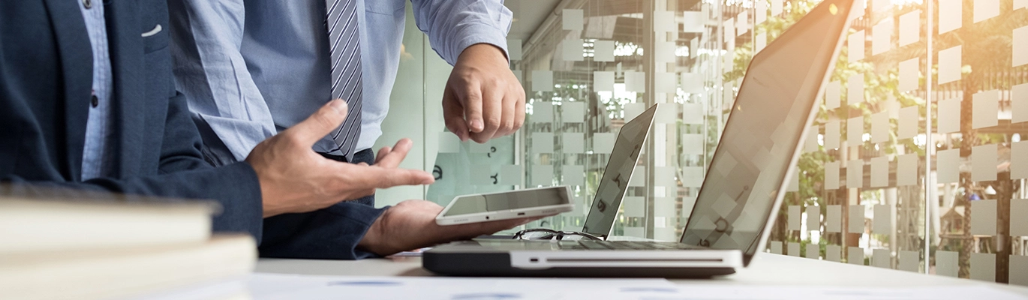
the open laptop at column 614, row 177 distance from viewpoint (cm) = 125
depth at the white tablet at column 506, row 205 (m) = 0.72
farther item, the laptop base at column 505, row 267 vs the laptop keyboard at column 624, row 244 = laptop keyboard
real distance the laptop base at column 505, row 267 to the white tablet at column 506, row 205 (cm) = 16
